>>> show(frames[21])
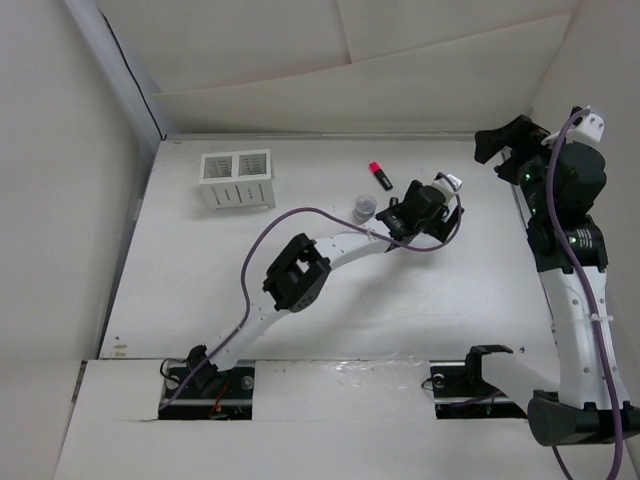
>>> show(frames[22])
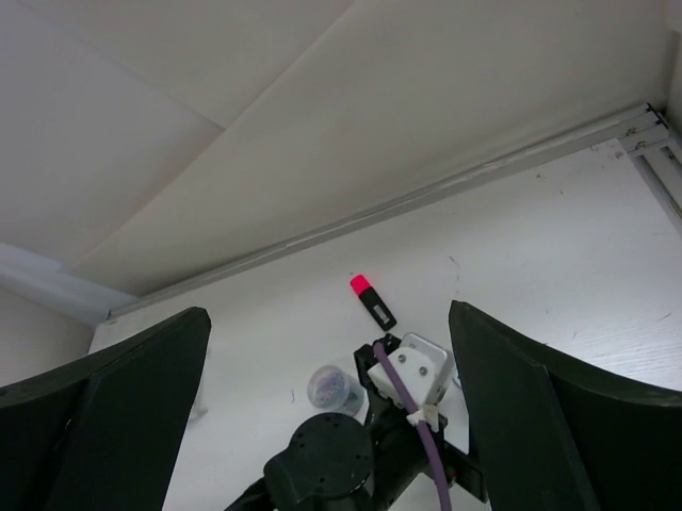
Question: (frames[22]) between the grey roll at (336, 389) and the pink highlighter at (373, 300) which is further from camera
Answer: The pink highlighter

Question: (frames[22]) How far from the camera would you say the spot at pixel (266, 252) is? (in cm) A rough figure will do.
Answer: Approx. 83 centimetres

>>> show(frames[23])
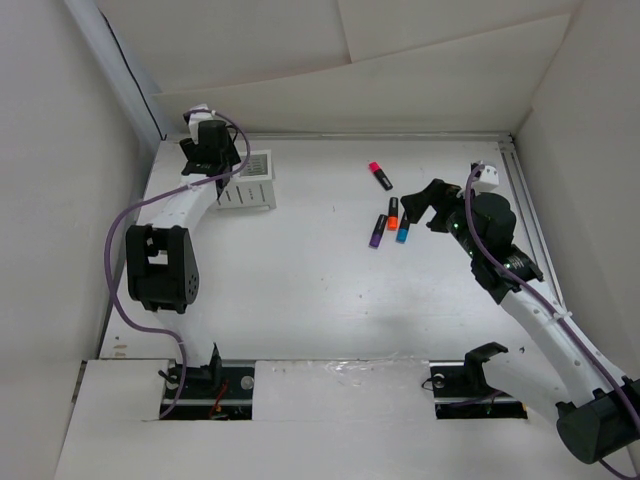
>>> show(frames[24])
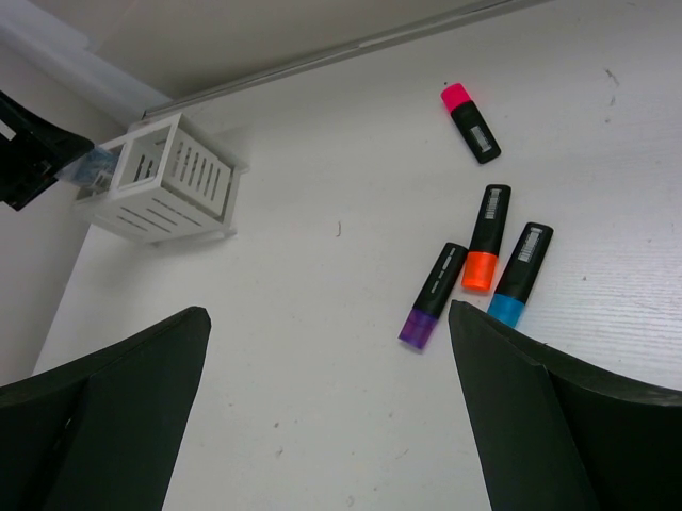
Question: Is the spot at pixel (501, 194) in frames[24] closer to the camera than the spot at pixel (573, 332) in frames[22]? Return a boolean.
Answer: True

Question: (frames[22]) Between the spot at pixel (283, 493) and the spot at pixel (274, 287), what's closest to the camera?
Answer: The spot at pixel (283, 493)

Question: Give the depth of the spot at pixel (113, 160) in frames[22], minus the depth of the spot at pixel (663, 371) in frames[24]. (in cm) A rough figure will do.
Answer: 35 centimetres

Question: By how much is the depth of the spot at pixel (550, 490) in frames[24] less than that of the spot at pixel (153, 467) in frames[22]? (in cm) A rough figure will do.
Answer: 3 centimetres

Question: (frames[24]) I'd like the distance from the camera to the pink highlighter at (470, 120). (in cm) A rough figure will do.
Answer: Approx. 44 centimetres

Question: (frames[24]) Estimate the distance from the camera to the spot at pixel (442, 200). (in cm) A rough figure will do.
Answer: Approx. 44 centimetres

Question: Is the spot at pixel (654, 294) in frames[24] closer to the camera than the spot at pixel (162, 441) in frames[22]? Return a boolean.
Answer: False

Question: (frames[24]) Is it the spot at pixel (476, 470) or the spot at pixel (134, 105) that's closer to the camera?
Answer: The spot at pixel (476, 470)

